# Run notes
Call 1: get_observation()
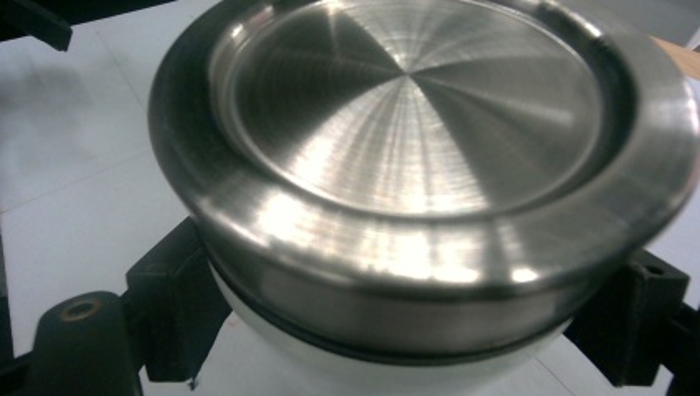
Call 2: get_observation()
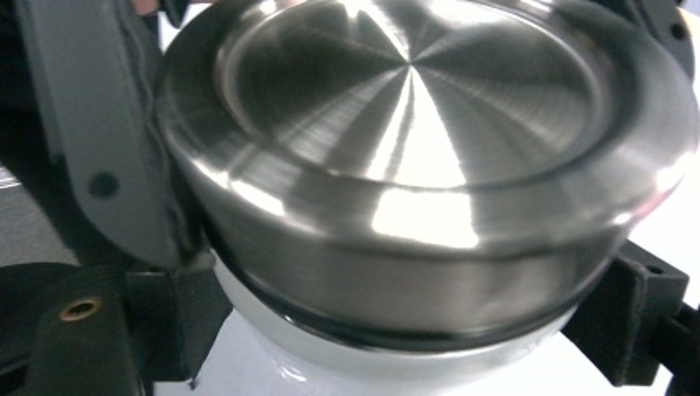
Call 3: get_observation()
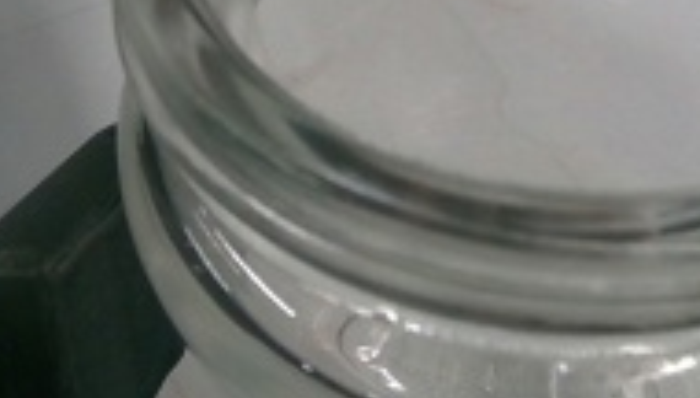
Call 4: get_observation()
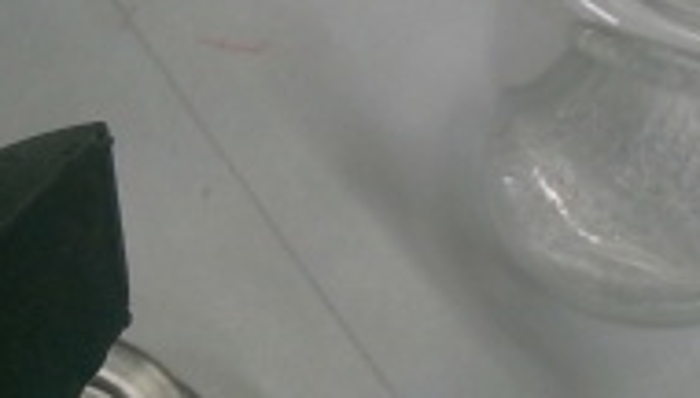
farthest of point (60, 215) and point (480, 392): point (480, 392)
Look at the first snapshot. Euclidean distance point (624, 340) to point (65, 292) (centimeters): 24.5
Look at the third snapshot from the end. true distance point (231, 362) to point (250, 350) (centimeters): 0.9
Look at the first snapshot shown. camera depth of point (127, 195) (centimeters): 23.7
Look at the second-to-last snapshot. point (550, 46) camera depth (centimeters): 23.5
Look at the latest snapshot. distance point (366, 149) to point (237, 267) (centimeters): 4.1
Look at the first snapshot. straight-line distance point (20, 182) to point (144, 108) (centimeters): 9.9
